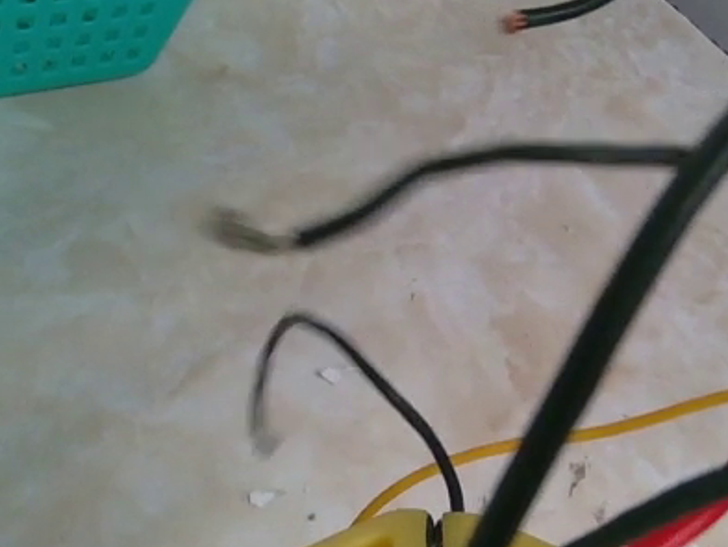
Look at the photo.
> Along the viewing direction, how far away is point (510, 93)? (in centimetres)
Roughly 40.0 centimetres from the viewpoint.
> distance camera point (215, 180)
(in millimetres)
It's roughly 296 millimetres from the lens.
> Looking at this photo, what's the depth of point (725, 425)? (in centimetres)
It's about 30.9 centimetres away.
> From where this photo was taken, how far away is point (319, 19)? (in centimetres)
Approximately 38.0 centimetres.
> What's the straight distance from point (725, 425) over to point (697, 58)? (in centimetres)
That's roughly 30.7 centimetres.
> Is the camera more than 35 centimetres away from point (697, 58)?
yes
